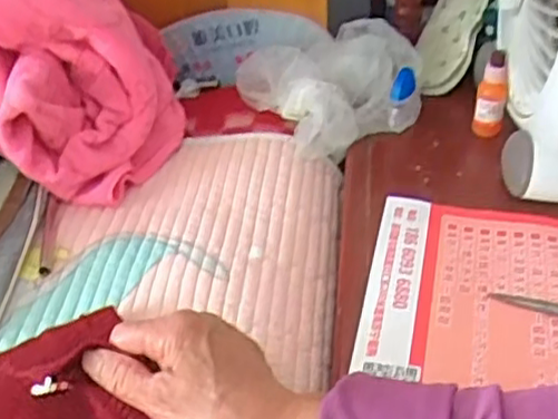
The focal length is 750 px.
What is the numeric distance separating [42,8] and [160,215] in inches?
6.97

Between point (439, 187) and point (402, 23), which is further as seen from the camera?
point (402, 23)

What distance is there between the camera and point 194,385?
1.209 feet

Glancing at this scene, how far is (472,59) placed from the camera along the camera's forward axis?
27.90 inches

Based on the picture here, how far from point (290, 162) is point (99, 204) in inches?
6.03

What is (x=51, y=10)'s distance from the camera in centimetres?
57.1

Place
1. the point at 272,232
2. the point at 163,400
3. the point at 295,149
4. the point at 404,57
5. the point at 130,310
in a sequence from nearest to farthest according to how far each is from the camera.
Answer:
1. the point at 163,400
2. the point at 130,310
3. the point at 272,232
4. the point at 295,149
5. the point at 404,57

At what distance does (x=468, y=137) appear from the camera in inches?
25.22

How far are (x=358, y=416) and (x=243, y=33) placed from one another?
0.473m

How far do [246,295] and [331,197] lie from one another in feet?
0.510

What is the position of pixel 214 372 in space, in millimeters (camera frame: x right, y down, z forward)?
(-32, 80, 370)

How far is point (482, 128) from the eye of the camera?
2.081 feet

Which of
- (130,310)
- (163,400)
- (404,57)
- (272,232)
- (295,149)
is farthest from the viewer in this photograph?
(404,57)

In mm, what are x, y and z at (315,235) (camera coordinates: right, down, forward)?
(27, 19, 543)

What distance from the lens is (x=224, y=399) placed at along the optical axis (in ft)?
1.184

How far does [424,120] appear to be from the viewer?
2.100ft

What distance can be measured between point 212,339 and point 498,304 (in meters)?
0.192

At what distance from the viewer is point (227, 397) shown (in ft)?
1.186

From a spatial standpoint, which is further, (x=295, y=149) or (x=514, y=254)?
(x=295, y=149)

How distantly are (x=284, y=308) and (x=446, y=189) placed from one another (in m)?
0.177

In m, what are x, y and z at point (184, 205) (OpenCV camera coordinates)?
(-0.072, -0.003, 0.579)

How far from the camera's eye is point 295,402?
369 millimetres

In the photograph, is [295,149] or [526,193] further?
[295,149]
